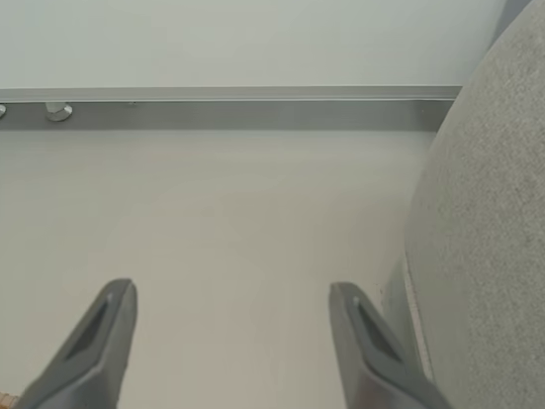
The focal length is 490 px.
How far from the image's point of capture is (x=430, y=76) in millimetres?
606

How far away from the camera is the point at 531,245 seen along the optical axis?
0.722 ft

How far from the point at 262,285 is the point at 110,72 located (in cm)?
32.1

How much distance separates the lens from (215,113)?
70.1cm

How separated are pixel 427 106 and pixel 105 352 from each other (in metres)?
0.696

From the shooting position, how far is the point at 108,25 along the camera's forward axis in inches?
21.56

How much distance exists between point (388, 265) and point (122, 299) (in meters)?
0.459

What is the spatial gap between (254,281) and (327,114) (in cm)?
29.5

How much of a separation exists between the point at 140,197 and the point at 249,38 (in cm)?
22.3

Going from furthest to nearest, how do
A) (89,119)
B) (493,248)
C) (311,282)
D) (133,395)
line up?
(89,119), (311,282), (133,395), (493,248)

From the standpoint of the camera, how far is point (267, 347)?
458 millimetres

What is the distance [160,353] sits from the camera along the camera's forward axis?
0.449 meters

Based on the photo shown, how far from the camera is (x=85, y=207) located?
0.573 m

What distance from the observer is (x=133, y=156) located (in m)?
0.637

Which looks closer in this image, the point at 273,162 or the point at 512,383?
the point at 512,383

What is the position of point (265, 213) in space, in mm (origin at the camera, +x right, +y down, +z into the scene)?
(-9, 11, 573)

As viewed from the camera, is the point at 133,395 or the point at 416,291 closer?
the point at 416,291

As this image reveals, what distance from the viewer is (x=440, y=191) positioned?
32.2 centimetres

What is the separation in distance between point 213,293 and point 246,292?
0.115 feet

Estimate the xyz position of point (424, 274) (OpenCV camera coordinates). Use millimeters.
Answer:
(103, 48, 340)

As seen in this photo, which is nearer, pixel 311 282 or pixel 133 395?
pixel 133 395

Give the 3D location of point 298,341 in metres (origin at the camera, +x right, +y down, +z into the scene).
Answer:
(0.025, 0.132, 0.462)

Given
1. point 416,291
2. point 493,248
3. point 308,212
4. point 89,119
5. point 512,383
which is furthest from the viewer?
point 89,119
